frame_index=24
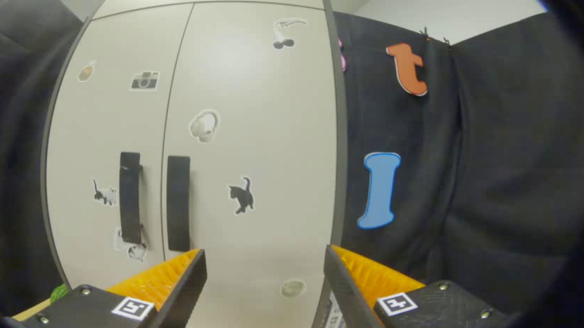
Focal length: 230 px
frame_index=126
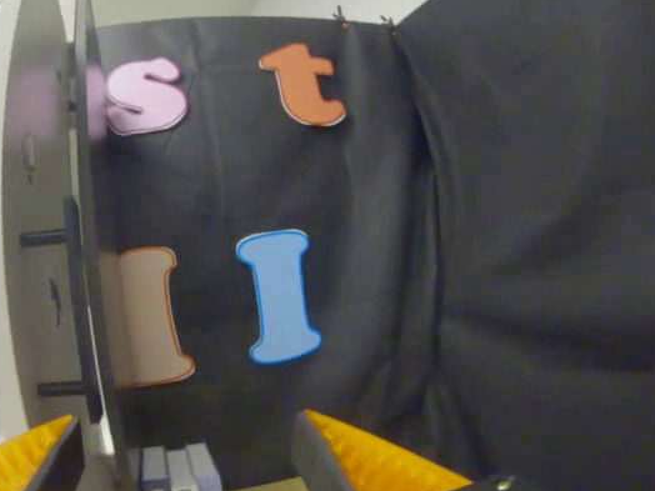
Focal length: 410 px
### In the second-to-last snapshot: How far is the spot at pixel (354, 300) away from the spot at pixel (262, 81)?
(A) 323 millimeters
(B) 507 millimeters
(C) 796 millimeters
(A) 323 millimeters

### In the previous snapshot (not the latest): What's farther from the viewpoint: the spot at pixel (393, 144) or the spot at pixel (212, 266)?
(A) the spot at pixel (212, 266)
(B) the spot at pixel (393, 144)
(B) the spot at pixel (393, 144)

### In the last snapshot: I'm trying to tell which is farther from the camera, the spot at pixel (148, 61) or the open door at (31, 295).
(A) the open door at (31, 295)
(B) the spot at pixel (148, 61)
(B) the spot at pixel (148, 61)

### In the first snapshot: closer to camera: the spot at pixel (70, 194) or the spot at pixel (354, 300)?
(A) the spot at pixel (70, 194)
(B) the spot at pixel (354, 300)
(B) the spot at pixel (354, 300)

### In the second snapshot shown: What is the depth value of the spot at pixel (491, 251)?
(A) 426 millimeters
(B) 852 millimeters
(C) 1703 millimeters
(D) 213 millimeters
(B) 852 millimeters

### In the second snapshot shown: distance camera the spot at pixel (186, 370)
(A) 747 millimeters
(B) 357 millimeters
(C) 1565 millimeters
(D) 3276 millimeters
(A) 747 millimeters

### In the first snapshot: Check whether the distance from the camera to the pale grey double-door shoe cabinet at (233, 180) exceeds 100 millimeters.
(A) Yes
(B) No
(A) Yes

